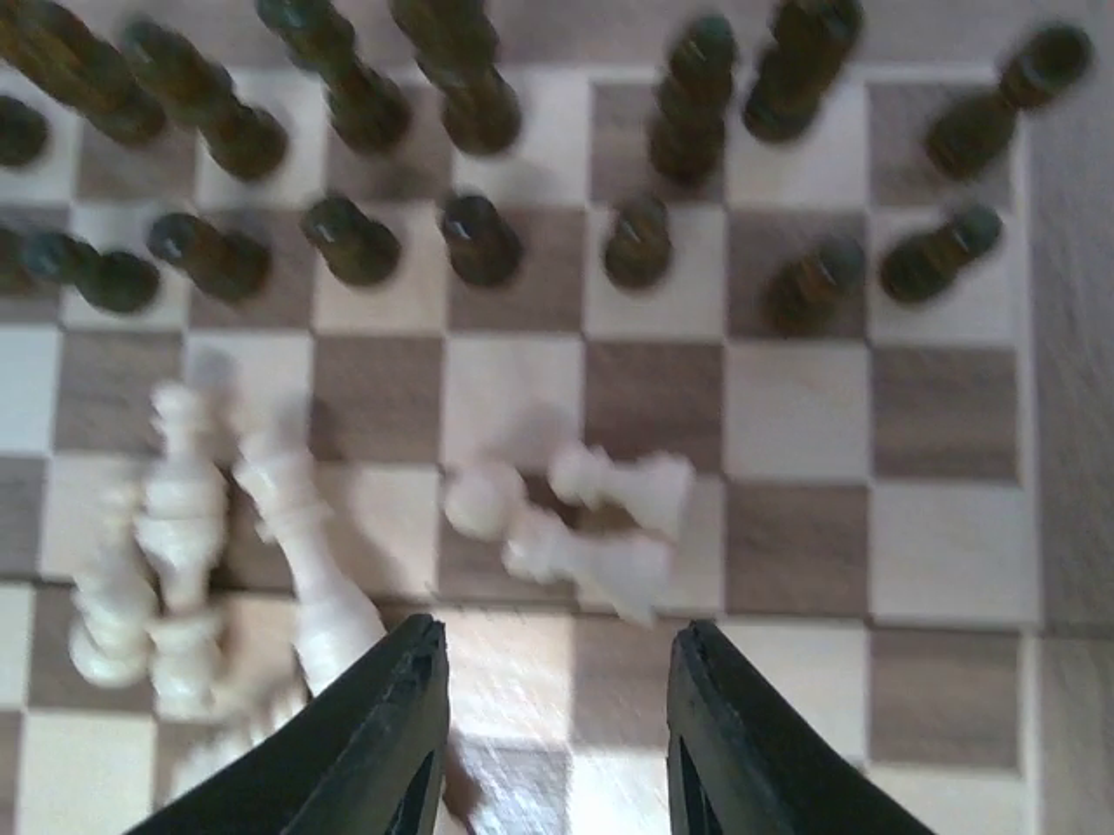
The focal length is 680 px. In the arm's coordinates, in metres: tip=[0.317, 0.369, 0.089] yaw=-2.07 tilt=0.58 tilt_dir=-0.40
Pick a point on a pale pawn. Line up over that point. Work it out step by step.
Pale pawn: at (651, 487)
Going straight down, the gripper lands at: (582, 595)
Error right in the picture ≈ 0.014 m
Error up in the picture ≈ 0.021 m
Picture right, in the arm's axes = (cos(yaw), sin(yaw)) = (cos(-2.07), sin(-2.07)) = (-0.479, -0.878)
Picture up, in the arm's axes = (-sin(yaw), cos(yaw)) = (0.878, -0.479)
Move = error right · picture right + error up · picture up = 0.014 · (-0.479, -0.878) + 0.021 · (0.878, -0.479) = (0.012, -0.022) m
Goal = tip + move = (0.317, 0.369) + (0.012, -0.022) = (0.329, 0.347) m
Length of the move = √(0.012² + (-0.022)²) = 0.025 m
Lined up before the move (within 0.02 m)? 0.025 ≥ 0.02, so no
